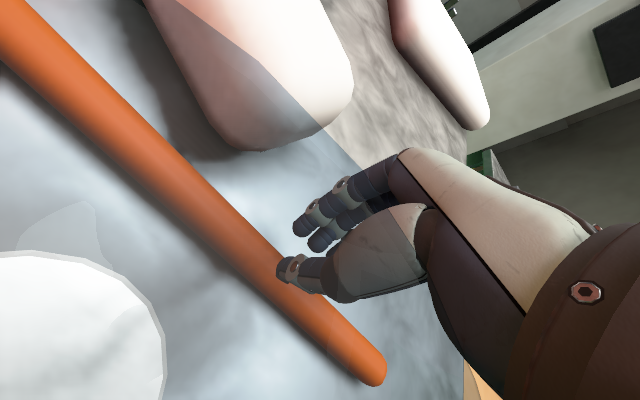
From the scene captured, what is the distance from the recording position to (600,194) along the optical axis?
3.257 meters

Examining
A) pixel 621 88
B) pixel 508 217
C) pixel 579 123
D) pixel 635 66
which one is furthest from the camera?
pixel 579 123

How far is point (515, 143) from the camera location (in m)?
4.811

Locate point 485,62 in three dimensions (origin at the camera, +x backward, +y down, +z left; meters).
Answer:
(-2.978, -1.487, -1.790)

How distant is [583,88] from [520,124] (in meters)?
0.568

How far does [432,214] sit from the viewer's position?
79mm

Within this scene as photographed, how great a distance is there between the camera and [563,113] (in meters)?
2.870

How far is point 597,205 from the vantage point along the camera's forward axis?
3.186 metres

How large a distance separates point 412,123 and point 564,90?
3370 millimetres

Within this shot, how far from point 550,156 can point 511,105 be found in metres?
1.875

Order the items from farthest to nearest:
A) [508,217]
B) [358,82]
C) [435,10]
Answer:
[435,10] > [358,82] > [508,217]

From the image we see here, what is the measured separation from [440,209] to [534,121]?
3.838 meters

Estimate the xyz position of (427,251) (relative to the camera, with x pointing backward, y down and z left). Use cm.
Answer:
(-7.5, 1.4, -2.9)

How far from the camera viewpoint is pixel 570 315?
0.040m

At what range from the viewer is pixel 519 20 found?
3.653 m

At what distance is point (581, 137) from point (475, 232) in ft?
18.380

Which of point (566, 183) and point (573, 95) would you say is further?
point (566, 183)

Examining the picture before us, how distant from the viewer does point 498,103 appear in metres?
3.028

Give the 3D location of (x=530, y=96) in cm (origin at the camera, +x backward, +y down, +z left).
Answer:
(-287.9, -108.2, -220.1)

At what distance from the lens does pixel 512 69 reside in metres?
2.787

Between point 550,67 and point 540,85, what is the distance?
0.567 ft

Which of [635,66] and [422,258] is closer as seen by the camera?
[422,258]

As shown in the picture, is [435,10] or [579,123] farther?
[579,123]
